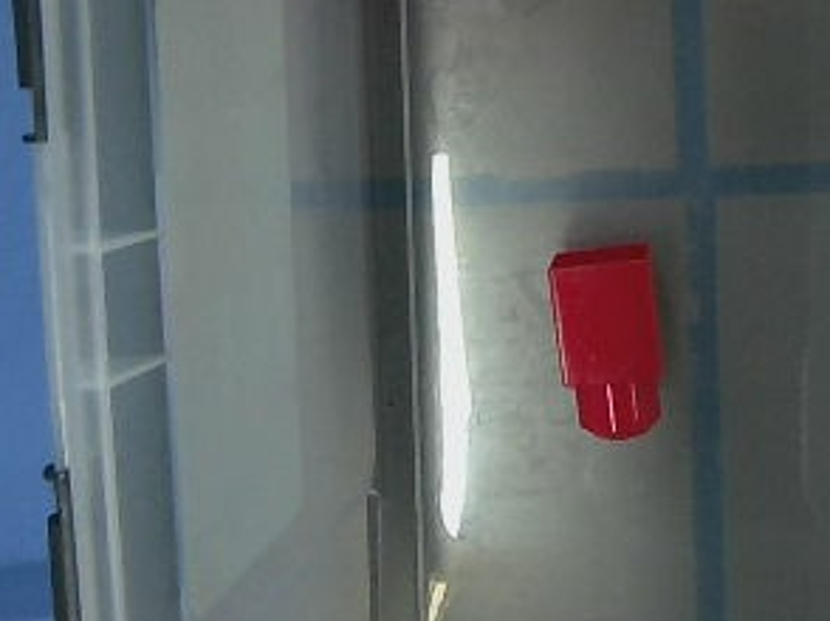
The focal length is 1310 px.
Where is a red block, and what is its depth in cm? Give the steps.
Location: (605, 311)
Edge pixels: (597, 249), (621, 439)
Size in the image = √((621 - 597)² + (439 - 249)²) = 192 px
True size ≈ 5.9 cm
Depth = focal length · true size / size in the image = 1310 · 5.9 / 192 = 40.3 cm
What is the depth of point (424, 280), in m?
0.43
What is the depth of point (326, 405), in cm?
39.2
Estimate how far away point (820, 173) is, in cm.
42.2
